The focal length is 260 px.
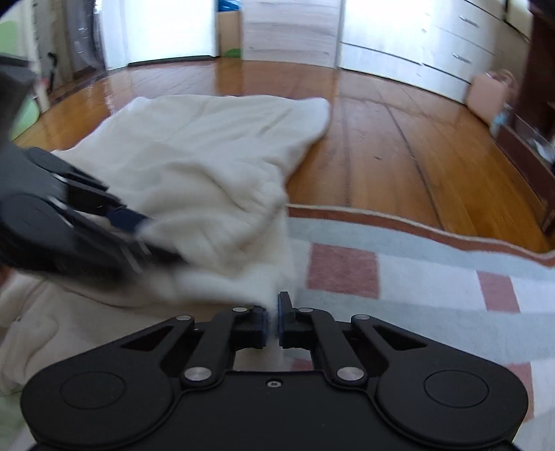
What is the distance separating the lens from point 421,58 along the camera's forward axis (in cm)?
78.6

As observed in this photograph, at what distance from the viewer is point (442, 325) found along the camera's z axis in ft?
0.655

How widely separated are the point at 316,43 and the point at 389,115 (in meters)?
0.621

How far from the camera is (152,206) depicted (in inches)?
8.28

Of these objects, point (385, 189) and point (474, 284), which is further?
point (385, 189)

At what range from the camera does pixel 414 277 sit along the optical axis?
236mm

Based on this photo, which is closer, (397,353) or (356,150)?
(397,353)

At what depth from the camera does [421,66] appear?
813 mm

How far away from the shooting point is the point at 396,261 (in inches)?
9.80

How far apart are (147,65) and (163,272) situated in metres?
1.506

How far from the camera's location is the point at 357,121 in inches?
19.34

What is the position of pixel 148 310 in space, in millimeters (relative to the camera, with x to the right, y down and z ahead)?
(-96, 51, 182)

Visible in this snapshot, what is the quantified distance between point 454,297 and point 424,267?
4.8 centimetres

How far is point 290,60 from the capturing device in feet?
3.055

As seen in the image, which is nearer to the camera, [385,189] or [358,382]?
[358,382]

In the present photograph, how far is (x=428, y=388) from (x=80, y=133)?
746 millimetres

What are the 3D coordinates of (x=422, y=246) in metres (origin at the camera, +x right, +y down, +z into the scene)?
(0.173, 0.003, 0.264)

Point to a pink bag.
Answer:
[489, 94]
